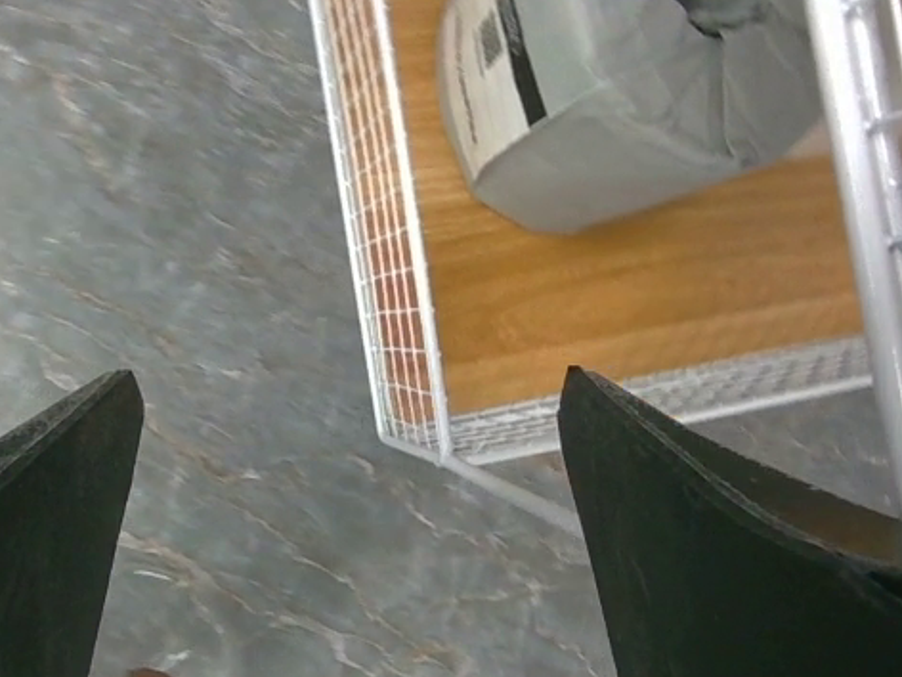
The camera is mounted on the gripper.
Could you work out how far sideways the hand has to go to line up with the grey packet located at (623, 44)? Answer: 7.3 centimeters right
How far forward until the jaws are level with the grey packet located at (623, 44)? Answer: 10.7 centimeters
